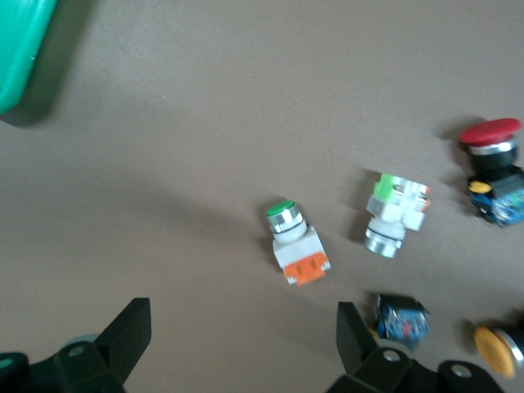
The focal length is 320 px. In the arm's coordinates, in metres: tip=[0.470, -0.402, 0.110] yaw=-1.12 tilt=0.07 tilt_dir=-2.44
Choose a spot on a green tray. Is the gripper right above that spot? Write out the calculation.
Green tray: at (24, 18)
Where the gripper would land: (250, 251)
Gap right in the picture ≈ -0.147 m
Gap up in the picture ≈ 0.178 m
Picture right, in the arm's axes = (cos(yaw), sin(yaw)) = (cos(-1.12), sin(-1.12)) = (0.436, -0.900)
Picture up, in the arm's axes = (-sin(yaw), cos(yaw)) = (0.900, 0.436)
Move = gap right × picture right + gap up × picture up = -0.147 × (0.436, -0.900) + 0.178 × (0.900, 0.436) = (0.096, 0.210) m
Target = tip + move = (0.470, -0.402) + (0.096, 0.210) = (0.566, -0.192) m
Distance to move = √(0.096² + 0.210²) = 0.231 m
Lined up (within 0.02 m)? 0.231 ≥ 0.02, so no
